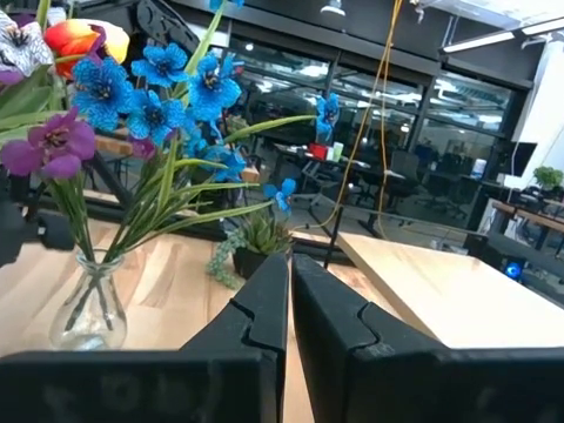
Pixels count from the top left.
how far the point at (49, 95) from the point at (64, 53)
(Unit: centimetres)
2.5 centimetres

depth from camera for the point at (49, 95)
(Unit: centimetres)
20.9 centimetres

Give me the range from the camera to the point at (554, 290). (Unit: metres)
3.129 metres

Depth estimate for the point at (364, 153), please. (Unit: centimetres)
447.5 centimetres

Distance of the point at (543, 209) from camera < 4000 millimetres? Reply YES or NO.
YES

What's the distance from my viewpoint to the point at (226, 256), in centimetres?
62.2 centimetres

